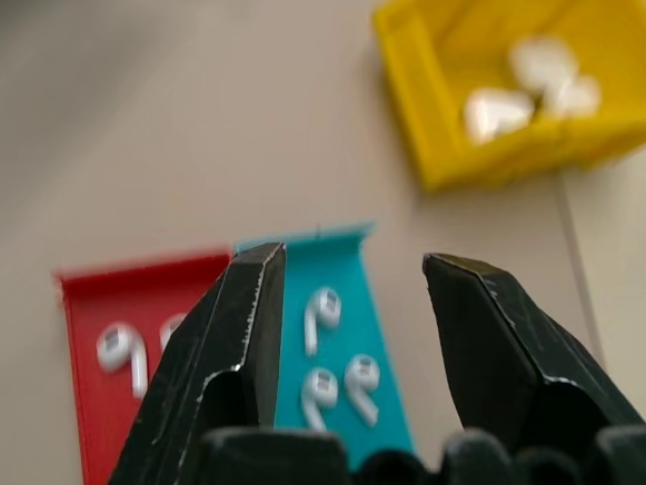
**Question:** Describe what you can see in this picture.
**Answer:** Two dark gripper fingers reach over a pale surface where a red tray and a teal tray hold white earbuds, and a yellow container with some blurry white items sits further off.

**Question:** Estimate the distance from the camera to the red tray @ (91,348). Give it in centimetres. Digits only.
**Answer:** 19.5

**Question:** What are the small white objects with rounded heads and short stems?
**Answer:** They are wireless earbuds.

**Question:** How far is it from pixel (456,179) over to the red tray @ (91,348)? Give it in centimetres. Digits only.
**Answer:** 20.9

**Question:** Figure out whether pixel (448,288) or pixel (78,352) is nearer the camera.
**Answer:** pixel (448,288)

